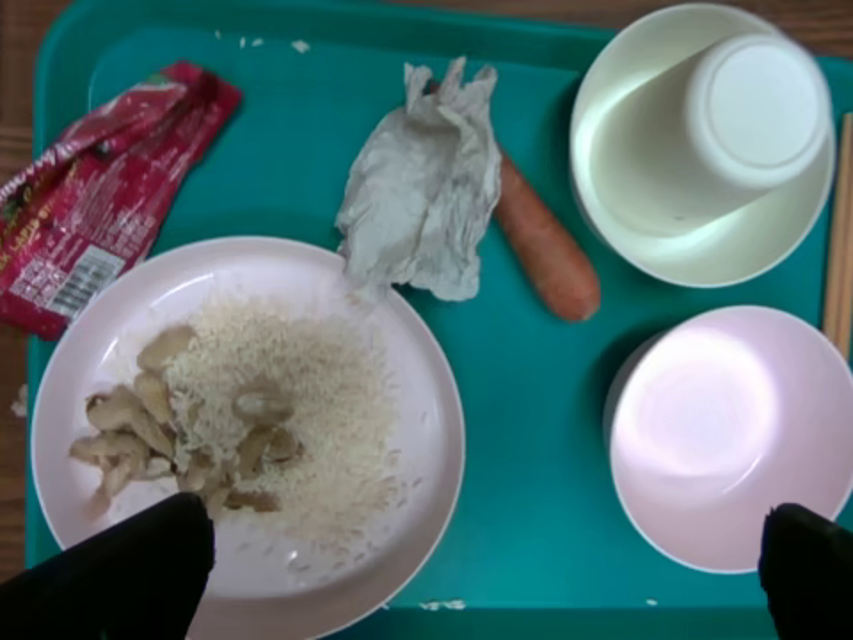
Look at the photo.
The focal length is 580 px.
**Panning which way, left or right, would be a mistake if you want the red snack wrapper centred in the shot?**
Right

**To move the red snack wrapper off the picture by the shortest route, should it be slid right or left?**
Left

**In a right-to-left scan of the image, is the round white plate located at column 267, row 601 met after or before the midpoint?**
After

